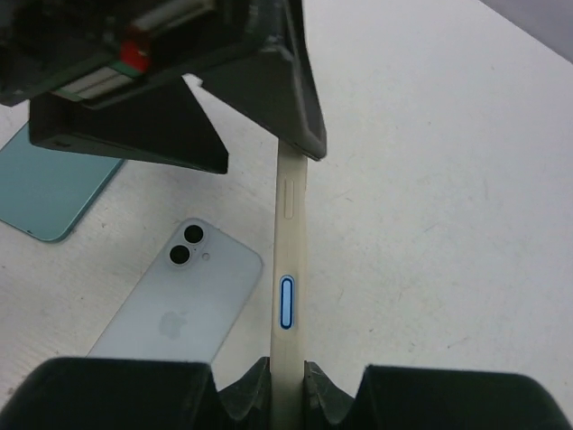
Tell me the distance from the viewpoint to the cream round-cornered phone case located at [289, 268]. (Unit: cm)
12.5 cm
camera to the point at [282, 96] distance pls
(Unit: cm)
10.1 cm
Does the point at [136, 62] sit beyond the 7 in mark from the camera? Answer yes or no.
no
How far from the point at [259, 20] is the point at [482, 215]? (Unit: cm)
29.7 cm
